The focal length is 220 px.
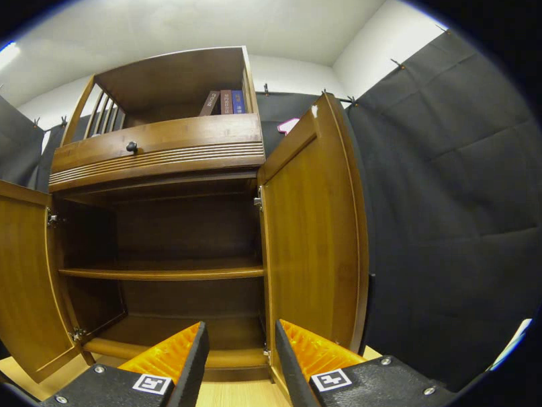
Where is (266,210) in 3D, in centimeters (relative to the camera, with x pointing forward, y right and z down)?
(42.9, -0.8, 1.5)

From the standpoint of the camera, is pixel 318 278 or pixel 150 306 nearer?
pixel 318 278

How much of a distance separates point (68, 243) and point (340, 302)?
0.685 m

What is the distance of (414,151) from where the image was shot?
904 millimetres

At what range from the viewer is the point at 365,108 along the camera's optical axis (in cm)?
122.1

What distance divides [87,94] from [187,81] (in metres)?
0.428

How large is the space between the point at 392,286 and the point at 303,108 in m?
1.295

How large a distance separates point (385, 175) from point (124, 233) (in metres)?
1.335

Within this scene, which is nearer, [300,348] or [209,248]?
[300,348]

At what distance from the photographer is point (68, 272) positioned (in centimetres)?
34.0

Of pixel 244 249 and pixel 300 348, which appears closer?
pixel 300 348

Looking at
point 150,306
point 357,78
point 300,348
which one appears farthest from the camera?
point 357,78

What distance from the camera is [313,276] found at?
23.7 centimetres

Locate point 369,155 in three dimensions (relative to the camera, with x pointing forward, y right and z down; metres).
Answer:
(1.210, 0.611, -0.339)

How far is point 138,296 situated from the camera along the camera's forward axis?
706 millimetres

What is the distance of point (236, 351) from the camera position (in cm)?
49.6

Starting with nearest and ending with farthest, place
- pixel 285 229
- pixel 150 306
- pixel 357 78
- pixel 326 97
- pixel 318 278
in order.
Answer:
pixel 326 97 → pixel 318 278 → pixel 285 229 → pixel 150 306 → pixel 357 78

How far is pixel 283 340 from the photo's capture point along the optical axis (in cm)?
10.6

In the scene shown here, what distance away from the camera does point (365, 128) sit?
1237 millimetres

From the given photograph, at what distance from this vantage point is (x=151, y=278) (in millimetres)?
394

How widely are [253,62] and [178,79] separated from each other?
5.727 ft

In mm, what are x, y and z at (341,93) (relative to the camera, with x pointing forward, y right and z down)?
(1412, 574, -959)

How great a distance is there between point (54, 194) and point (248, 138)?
1.788 ft
